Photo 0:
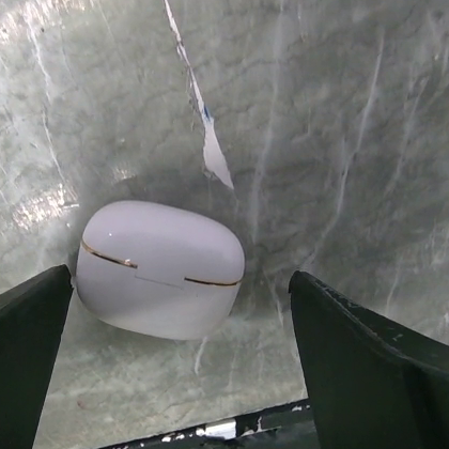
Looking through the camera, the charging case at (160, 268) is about 13 centimeters away.
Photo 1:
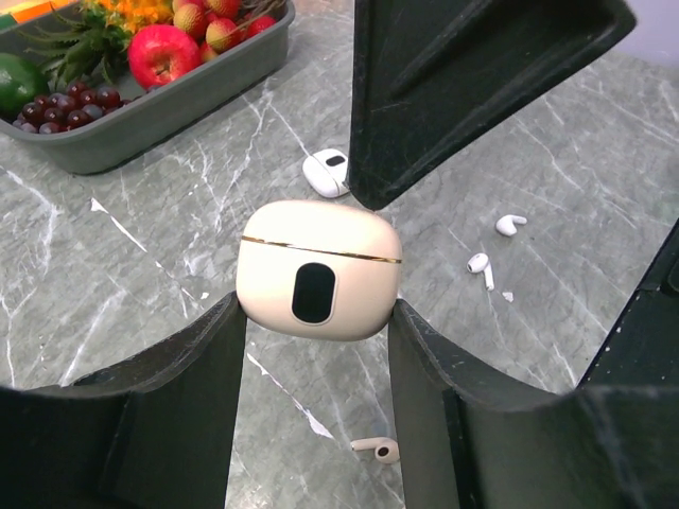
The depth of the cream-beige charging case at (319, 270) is 13 centimeters.
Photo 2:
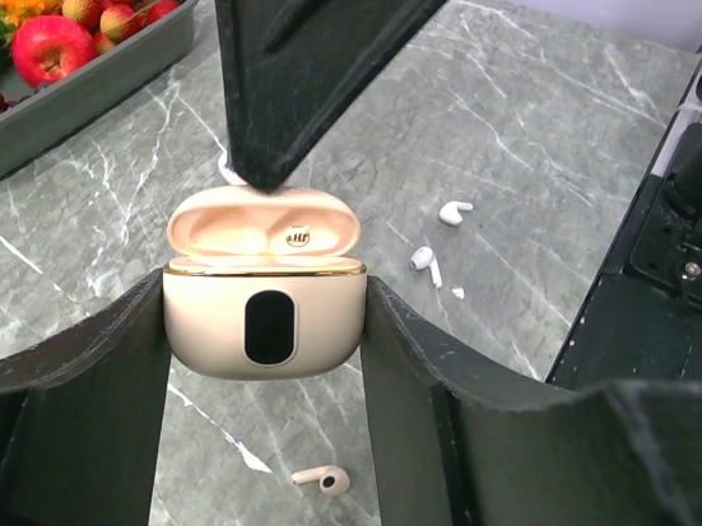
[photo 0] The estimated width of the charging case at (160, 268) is 5 centimeters.
